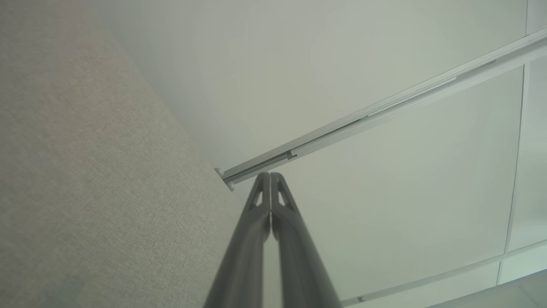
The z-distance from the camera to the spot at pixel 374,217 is 87.5 cm.
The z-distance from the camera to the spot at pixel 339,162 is 74.5 cm.
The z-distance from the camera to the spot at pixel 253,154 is 71.8 cm.
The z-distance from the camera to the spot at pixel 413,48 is 56.8 cm.
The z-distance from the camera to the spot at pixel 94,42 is 24.5 cm.
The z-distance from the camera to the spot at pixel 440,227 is 91.2 cm.
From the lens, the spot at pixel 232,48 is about 55.3 cm away.
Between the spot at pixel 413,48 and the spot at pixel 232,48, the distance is 50.2 cm.
